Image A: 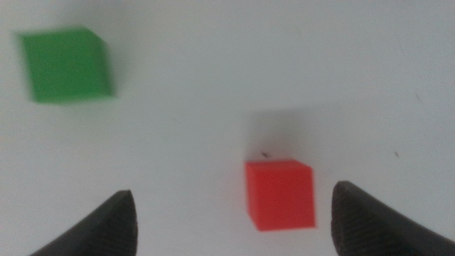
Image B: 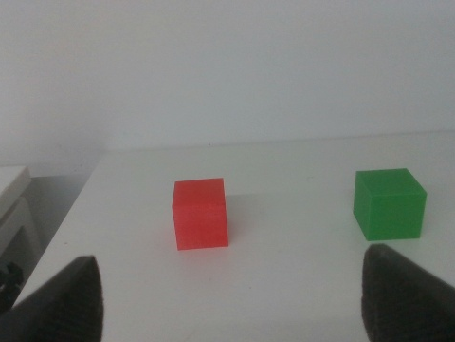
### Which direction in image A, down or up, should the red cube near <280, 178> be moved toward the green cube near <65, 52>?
Up.

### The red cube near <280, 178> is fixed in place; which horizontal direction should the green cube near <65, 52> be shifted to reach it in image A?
Right.

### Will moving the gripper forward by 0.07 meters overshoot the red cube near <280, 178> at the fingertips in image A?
No.

